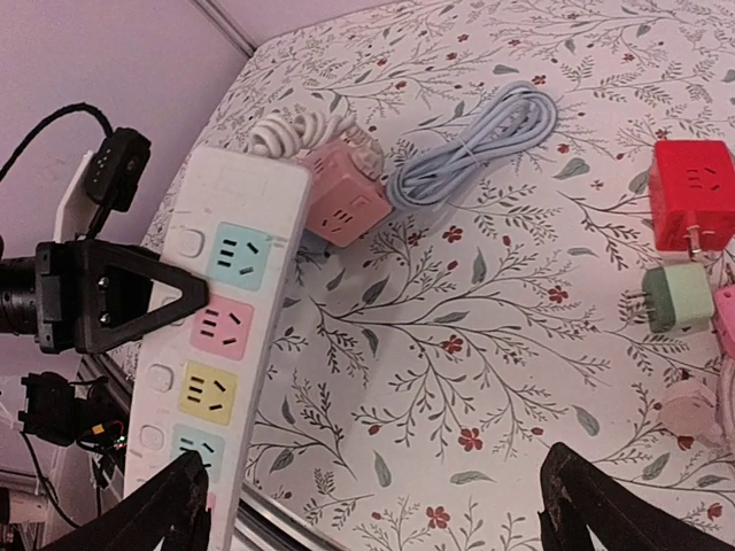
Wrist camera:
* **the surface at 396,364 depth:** 30.9 cm
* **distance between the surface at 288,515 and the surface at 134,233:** 59.4 cm
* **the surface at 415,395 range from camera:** 29.1 cm
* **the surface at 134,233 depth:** 65.3 cm
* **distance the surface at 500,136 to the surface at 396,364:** 22.7 cm
